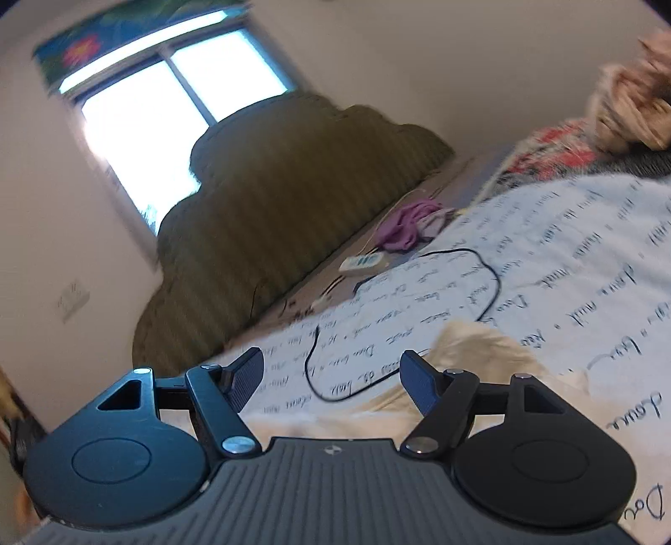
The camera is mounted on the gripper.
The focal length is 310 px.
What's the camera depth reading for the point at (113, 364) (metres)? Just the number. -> 0.954
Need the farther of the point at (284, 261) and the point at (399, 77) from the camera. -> point at (399, 77)
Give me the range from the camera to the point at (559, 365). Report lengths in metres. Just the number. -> 0.199
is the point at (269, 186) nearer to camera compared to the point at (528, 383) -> No
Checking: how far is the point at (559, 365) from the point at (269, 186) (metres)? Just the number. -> 1.228
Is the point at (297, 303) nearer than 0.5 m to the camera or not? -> No
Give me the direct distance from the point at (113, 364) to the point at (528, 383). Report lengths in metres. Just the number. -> 1.288
